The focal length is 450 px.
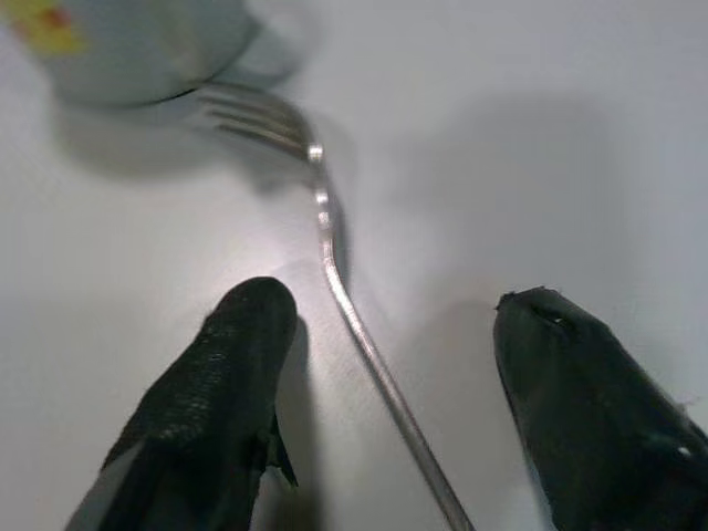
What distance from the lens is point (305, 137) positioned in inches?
5.40

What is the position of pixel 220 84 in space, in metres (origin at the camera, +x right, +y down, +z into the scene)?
(-0.043, -0.058, 0.142)

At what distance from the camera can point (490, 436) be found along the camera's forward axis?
0.095 metres

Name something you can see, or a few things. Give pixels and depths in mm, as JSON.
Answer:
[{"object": "silver fork", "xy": [331, 267], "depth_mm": 114}]

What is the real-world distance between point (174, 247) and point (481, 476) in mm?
95

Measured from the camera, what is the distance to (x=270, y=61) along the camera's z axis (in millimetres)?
145

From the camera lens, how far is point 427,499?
0.091 m

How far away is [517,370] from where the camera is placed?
0.090 meters

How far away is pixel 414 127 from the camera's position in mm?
135

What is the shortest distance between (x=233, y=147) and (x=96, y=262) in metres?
0.050

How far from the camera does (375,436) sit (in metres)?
0.097

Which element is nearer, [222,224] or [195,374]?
[195,374]

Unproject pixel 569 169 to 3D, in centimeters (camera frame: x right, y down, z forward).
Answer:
(6.0, -2.8, 12.7)

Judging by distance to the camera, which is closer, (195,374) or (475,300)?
(195,374)

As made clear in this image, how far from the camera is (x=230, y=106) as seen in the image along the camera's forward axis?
138 millimetres

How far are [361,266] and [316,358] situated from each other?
26 mm

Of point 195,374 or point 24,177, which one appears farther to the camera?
point 24,177

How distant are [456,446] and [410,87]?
0.106 metres
